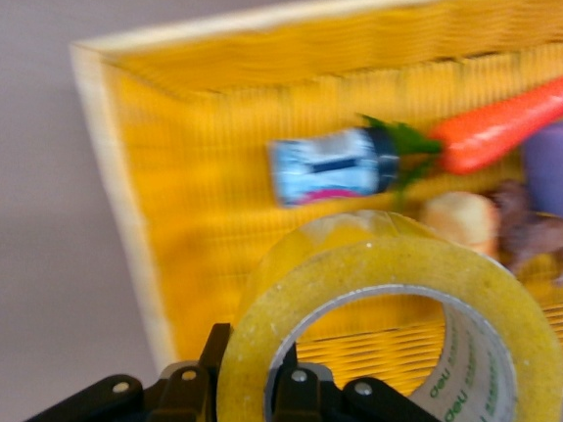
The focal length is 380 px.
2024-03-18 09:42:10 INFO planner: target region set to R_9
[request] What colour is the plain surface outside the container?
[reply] Greyish
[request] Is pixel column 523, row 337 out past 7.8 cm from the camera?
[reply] yes
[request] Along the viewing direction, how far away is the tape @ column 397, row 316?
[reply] approx. 29.2 cm
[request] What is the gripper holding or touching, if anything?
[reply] The gripper is holding a roll of yellowish tape.
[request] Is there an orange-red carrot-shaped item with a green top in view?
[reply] Yes, there is
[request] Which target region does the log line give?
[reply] R_9
